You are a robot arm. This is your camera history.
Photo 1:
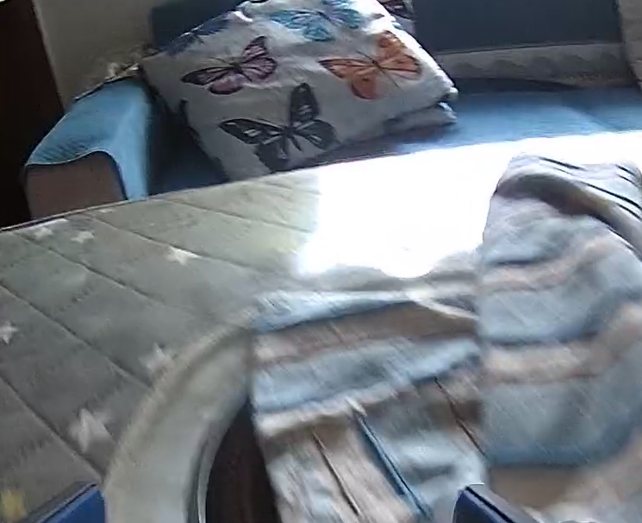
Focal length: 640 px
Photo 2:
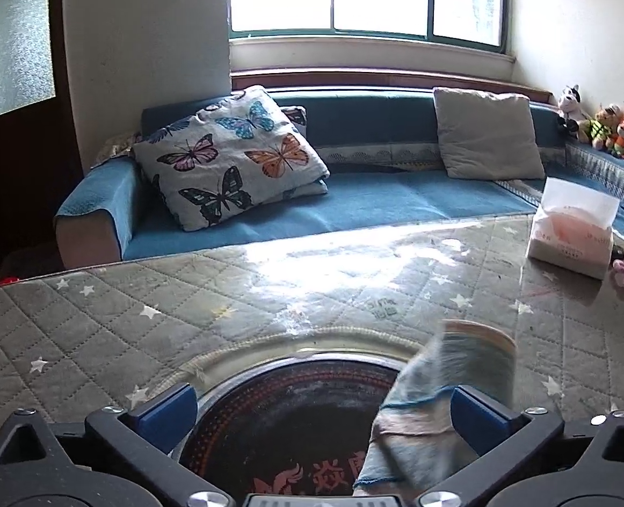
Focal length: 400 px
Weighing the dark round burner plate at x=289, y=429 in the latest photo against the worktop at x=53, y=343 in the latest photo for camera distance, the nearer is the dark round burner plate.
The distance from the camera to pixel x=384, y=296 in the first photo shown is 36.5 cm.
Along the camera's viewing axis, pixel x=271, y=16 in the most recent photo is 220.3 cm out.
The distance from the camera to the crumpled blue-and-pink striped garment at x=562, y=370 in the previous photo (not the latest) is 25.8 cm.
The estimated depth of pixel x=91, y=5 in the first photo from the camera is 174.1 cm.
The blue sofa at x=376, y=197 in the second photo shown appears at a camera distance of 153.8 cm.
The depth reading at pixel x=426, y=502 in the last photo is 5.8 cm.
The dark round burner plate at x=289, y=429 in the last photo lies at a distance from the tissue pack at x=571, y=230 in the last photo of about 43.3 cm.
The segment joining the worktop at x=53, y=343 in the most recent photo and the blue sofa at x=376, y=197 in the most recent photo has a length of 133.1 cm.
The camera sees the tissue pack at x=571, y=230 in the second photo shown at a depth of 45.1 cm.
